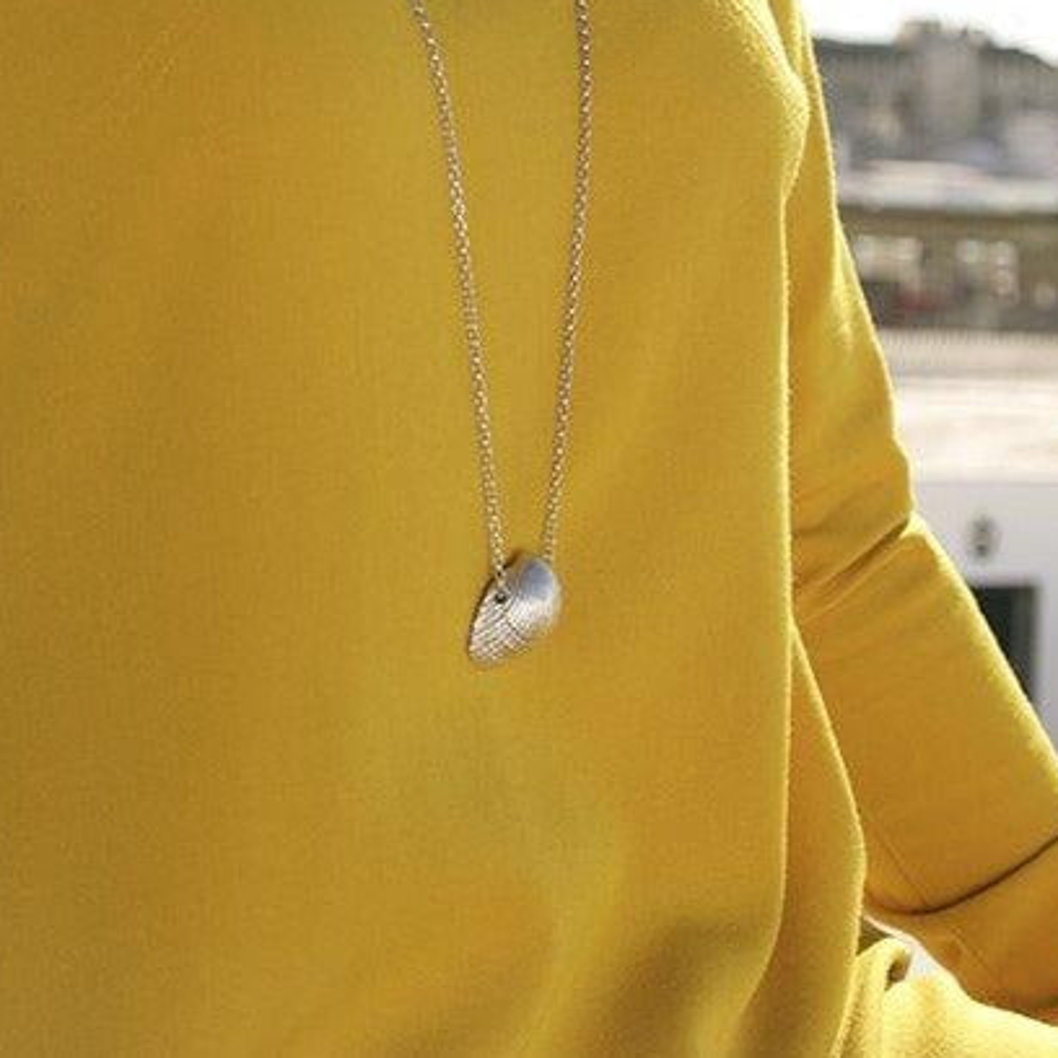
What does the small round silver pendant near 514,610 measure lengthwise in m? 0.04 meters
